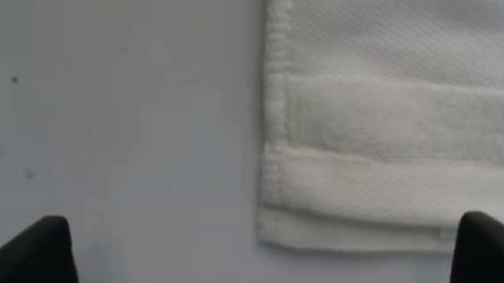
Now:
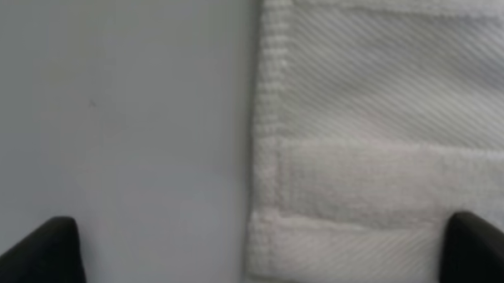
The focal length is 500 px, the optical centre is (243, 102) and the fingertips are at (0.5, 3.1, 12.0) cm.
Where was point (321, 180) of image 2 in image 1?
[325, 112]
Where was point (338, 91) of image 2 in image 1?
[339, 31]
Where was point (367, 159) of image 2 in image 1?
[367, 93]
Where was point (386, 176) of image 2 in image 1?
[384, 108]
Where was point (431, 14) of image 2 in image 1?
out of view
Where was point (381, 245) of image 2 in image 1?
[383, 177]
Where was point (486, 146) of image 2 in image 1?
[477, 82]
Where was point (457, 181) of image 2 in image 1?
[452, 115]
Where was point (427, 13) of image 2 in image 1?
out of view
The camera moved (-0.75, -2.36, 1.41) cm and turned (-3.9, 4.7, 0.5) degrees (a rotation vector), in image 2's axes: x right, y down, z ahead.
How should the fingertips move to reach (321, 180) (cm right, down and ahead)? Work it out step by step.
Match in image 1: (325, 112)
Lens distortion: small
With the camera's turn undone = (325, 112) rotated by (3.9, -4.7, -0.5) degrees = (283, 77)
Disparity in y = 77 − 180 = -103 px
Pixels from centre = 77 − 102 = -25 px
Depth = (focal length × move down − pixels from centre × move ahead) / disparity = (500 × (-2.36) − (-25) × 1.41) / (-103) = (-1180 − (-35.25)) / (-103) = -1144.75 / (-103) = 11.1 cm
Right of the camera = (x − centre x) × depth / focal length = (321 − 243) × 11.1 / 500 = 1.7 cm
Down from the camera = (y − centre y) × depth / focal length = (180 − 102) × 11.1 / 500 = 1.7 cm
Offset = (right, down, depth) − fingertips = (1.7, 1.7, 11.1) − (0.5, 3.1, 12.0) = (1.2, -1.4, -0.9) cm
Between the fingers? maybe
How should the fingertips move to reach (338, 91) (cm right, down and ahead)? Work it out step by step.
Match in image 1: (339, 31)
Lens distortion: small
With the camera's turn undone = (339, 31) rotated by (3.9, -4.7, -0.5) degrees = (297, -4)
Disparity in y = -4 − 91 = -95 px
Pixels from centre = -4 − 102 = -106 px
Depth = (focal length × move down − pixels from centre × move ahead) / disparity = (500 × (-2.36) − (-106) × 1.41) / (-95) = (-1180 − (-149.46)) / (-95) = -1030.54 / (-95) = 10.8 cm
Right of the camera = (x − centre x) × depth / focal length = (338 − 243) × 10.8 / 500 = 2.1 cm
Down from the camera = (y − centre y) × depth / focal length = (91 − 102) × 10.8 / 500 = -0.2 cm
Offset = (right, down, depth) − fingertips = (2.1, -0.2, 10.8) − (0.5, 3.1, 12.0) = (1.6, -3.3, -1.2) cm
Between the fingers? no
